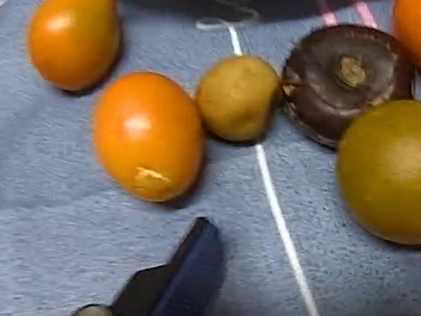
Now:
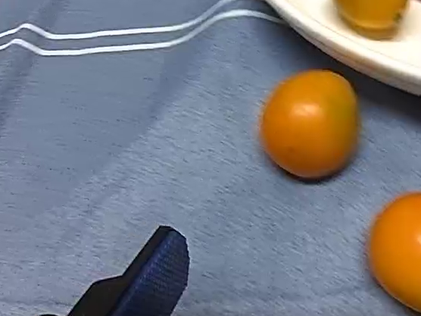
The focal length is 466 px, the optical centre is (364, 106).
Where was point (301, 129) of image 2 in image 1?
[53, 42]
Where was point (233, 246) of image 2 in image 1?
[12, 164]
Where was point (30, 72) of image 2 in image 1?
out of view
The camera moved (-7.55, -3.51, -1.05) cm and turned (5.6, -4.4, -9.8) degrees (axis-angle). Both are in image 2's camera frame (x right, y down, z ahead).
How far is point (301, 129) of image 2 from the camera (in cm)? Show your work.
Same point in image 1: (53, 42)
Lens distortion: too large to triangulate
Depth ≈ 15.8 cm
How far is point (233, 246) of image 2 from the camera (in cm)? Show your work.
Same point in image 1: (12, 164)
Lens distortion: too large to triangulate
Depth ≈ 15.1 cm
